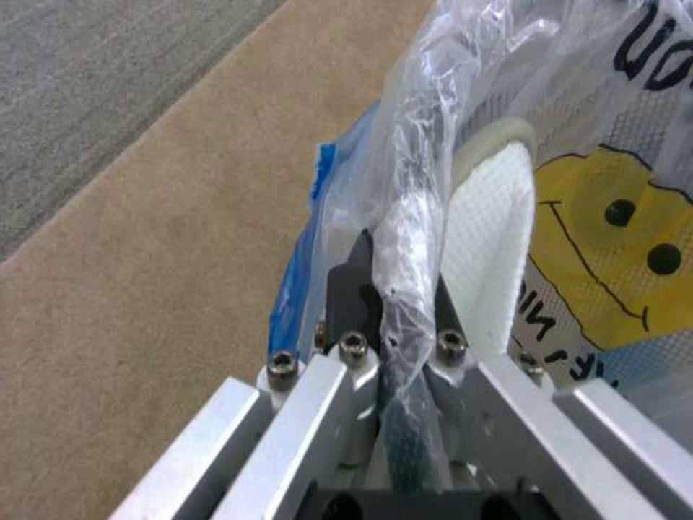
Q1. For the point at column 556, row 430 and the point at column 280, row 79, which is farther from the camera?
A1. the point at column 280, row 79

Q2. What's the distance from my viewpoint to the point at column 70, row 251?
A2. 40.0 centimetres

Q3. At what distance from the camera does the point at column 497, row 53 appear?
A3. 14.0 centimetres

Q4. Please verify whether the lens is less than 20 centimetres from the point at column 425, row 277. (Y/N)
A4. Y

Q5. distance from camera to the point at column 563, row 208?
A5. 20.2 centimetres

